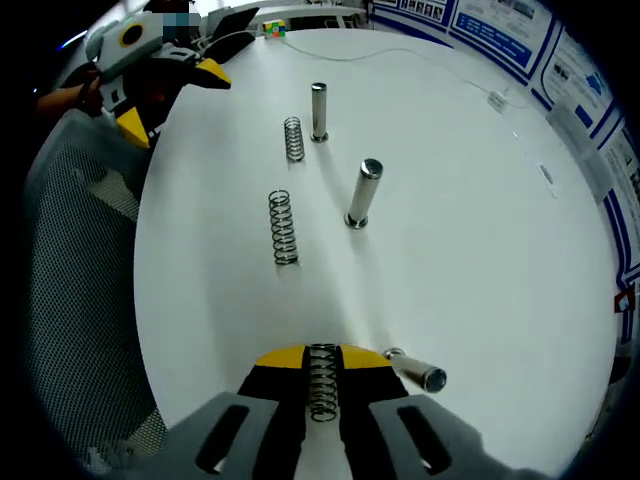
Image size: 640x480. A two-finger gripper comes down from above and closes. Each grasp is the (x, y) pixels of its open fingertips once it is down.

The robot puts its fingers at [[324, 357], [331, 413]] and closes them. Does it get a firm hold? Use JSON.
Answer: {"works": false, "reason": "misses"}

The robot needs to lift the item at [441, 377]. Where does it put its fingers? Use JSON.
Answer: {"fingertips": [[403, 341], [408, 395]]}

